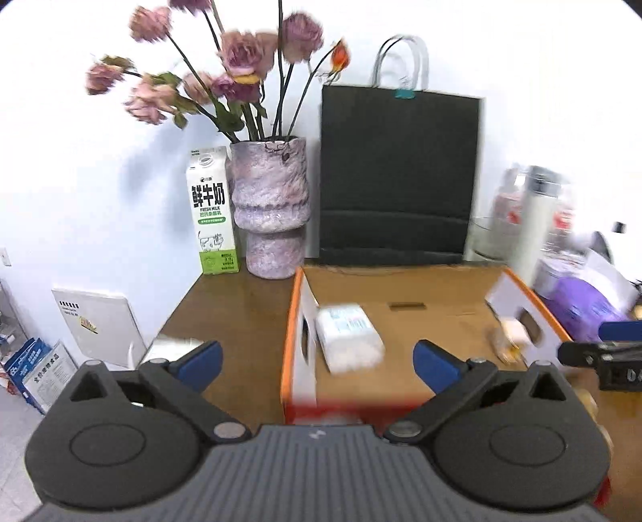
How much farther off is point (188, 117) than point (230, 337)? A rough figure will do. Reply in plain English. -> The depth of point (188, 117) exceeds that of point (230, 337) by 12 centimeters.
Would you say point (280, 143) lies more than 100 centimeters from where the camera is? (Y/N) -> N
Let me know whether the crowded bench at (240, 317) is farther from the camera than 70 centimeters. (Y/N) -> N
